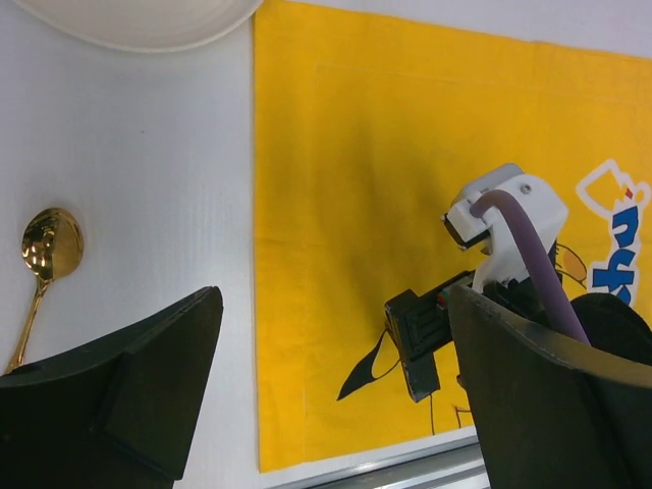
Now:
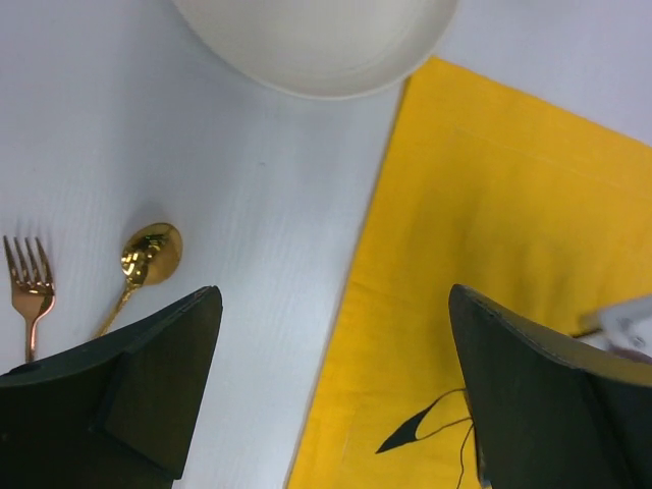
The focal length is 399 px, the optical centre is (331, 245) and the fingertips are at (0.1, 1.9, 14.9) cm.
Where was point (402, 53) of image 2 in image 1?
out of view
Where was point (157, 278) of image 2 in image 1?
[66, 268]
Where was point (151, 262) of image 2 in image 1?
[52, 251]
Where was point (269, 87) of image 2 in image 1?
[122, 49]
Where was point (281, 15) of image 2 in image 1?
out of view
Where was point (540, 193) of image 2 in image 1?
[421, 108]
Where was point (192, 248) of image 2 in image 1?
[91, 230]
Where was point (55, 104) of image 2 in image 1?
out of view
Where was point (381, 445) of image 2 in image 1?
[340, 391]
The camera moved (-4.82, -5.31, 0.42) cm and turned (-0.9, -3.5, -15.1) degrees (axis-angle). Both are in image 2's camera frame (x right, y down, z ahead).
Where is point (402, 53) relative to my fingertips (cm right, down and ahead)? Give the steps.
Same point in image 1: out of view, so can't triangulate
Estimated depth ≈ 28.2 cm
Right of the camera ≈ 5.1 cm
Down from the camera ≈ -13.7 cm
From the fingertips = (right, down, depth) - fingertips = (5.1, -13.7, 28.2) - (0.1, 1.9, 14.9) = (5.0, -15.6, 13.3) cm
Would closing now pinch that exact spot? no
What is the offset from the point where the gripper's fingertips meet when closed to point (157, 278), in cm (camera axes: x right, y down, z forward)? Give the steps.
Same point in image 1: (66, 268)
Lens distortion: small
With the camera's turn undone = (66, 268) rotated by (0.9, 3.5, 15.1) degrees = (103, 197)
Shift in y = 197 - 278 = -81 px
Pixels from centre = 197 - 245 = -48 px
Depth = (focal length * move down - pixels from centre * move ahead) / shift = (399 * (-5.31) - (-48) * 0.42) / (-81) = (-2118.69 - (-20.16)) / (-81) = -2098.53 / (-81) = 25.9 cm
Right of the camera = (x - centre x) * depth / focal length = (157 - 331) * 25.9 / 399 = -11.3 cm
Down from the camera = (y - centre y) * depth / focal length = (278 - 245) * 25.9 / 399 = 2.1 cm
From the fingertips = (right, down, depth) - fingertips = (-11.3, 2.1, 25.9) - (0.1, 1.9, 14.9) = (-11.4, 0.2, 11.0) cm
Would closing now pinch that exact spot? no
